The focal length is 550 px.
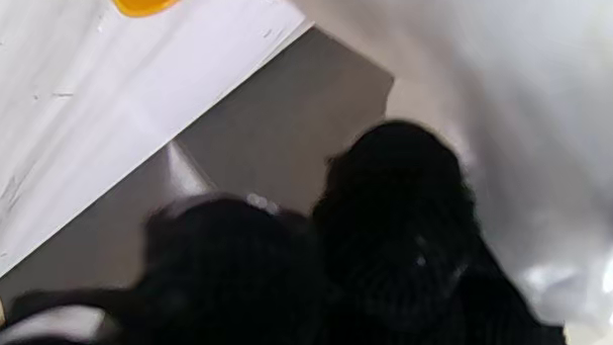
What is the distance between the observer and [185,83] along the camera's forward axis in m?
0.42

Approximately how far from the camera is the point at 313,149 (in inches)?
19.45

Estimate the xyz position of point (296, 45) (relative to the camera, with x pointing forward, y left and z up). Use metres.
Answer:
(0.510, 0.007, 0.111)

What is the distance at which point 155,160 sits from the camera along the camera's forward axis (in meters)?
0.51

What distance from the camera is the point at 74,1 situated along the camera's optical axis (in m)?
0.26

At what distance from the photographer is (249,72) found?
502mm

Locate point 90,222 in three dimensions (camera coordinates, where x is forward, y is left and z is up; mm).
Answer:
(512, 192, -46)

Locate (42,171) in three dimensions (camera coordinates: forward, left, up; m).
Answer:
(0.383, 0.173, -0.001)

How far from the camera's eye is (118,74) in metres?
0.34

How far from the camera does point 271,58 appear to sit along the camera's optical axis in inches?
19.99

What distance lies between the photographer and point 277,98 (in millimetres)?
505

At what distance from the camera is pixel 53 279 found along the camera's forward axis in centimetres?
50.9
